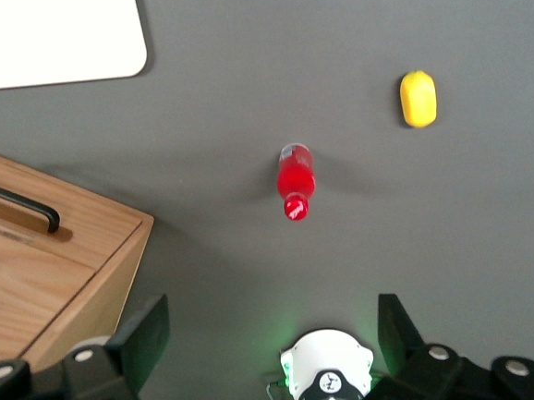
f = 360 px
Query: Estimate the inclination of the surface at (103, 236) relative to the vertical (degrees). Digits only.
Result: 1
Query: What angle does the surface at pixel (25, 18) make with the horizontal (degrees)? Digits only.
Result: 1
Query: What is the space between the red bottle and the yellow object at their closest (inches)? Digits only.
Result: 5.7
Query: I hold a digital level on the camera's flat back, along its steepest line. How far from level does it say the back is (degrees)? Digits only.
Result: 25
